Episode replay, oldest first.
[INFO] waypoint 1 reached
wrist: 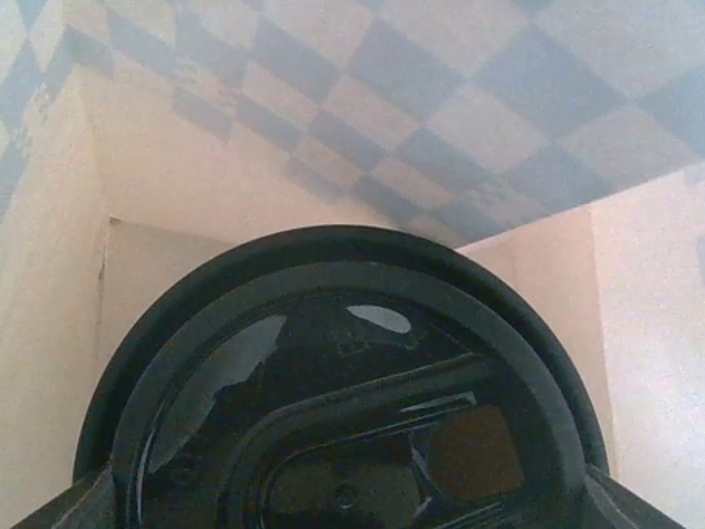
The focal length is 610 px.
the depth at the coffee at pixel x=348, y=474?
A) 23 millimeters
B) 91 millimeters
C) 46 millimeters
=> B)
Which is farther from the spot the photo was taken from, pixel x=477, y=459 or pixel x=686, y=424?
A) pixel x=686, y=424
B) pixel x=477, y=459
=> A)
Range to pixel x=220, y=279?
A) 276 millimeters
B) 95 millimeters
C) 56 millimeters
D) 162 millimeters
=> B)
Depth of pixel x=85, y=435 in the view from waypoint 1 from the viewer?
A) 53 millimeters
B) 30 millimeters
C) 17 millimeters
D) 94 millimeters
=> D)
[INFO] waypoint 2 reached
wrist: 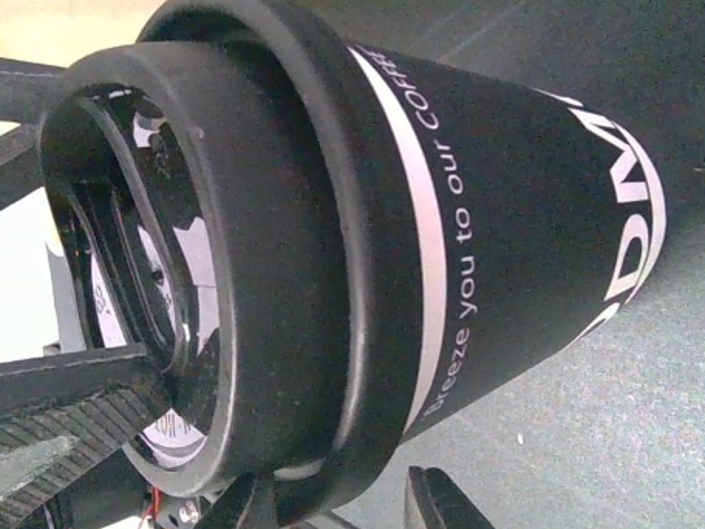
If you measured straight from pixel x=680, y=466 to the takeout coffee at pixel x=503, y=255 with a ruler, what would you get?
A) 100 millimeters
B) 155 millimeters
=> A)
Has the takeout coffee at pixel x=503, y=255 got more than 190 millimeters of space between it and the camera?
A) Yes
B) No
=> B)
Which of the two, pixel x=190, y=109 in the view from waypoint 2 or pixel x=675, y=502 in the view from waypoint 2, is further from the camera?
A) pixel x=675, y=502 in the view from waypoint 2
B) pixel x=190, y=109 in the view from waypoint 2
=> A)
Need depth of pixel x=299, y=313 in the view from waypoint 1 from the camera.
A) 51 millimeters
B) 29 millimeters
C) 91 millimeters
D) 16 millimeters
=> C)
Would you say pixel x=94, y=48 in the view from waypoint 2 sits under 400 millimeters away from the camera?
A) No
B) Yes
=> B)
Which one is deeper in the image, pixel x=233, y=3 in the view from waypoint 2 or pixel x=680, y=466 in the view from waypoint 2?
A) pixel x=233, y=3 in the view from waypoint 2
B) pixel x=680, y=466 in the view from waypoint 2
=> B)
